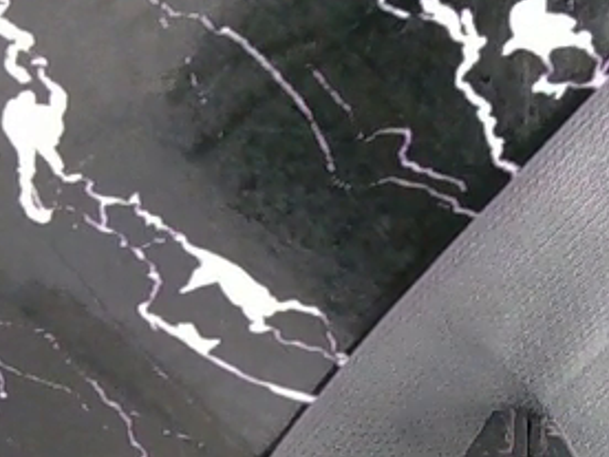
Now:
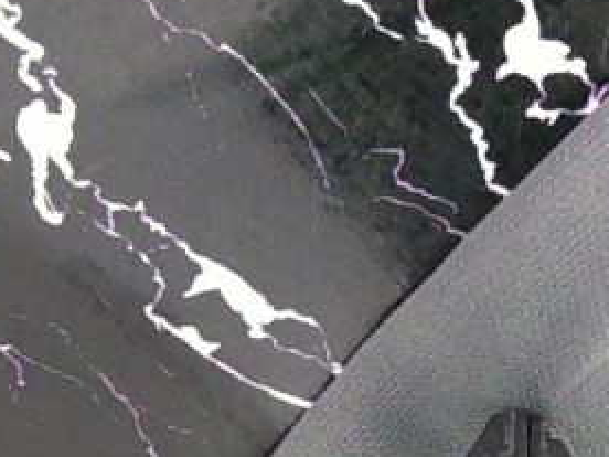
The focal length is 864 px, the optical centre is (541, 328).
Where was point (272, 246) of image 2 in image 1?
[274, 234]
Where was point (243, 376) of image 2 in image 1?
[243, 373]
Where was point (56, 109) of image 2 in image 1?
[45, 100]
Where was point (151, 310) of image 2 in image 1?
[145, 308]
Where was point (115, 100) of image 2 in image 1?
[109, 89]
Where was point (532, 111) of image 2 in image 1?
[539, 86]
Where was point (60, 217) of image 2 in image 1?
[48, 214]
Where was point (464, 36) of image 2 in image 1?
[470, 12]
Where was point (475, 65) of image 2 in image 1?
[482, 41]
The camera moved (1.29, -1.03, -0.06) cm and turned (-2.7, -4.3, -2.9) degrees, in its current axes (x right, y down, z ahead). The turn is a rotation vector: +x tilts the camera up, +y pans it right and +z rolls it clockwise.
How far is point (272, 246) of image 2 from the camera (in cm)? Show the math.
In image 1: (274, 234)
Lens distortion: small
Corrected for the turn = (274, 234) rotated by (2.7, 4.3, 2.9) degrees = (348, 183)
Parallax in x = 348 - 272 = 76 px
Pixels from centre = 348 - 541 = -193 px
Depth = (focal length * move right - pixels from centre * move ahead) / parallax = (864 * 1.29 - (-193) * (-0.06)) / 76 = (1114.56 - 11.58) / 76 = 1102.98 / 76 = 14.5 cm
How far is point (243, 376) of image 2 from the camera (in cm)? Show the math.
In image 1: (243, 373)
Lens distortion: small
Corrected for the turn = (243, 373) rotated by (2.7, 4.3, 2.9) degrees = (313, 319)
Parallax in x = 313 - 243 = 70 px
Pixels from centre = 313 - 541 = -228 px
Depth = (focal length * move right - pixels from centre * move ahead) / parallax = (864 * 1.29 - (-228) * (-0.06)) / 70 = (1114.56 - 13.68) / 70 = 1100.88 / 70 = 15.7 cm
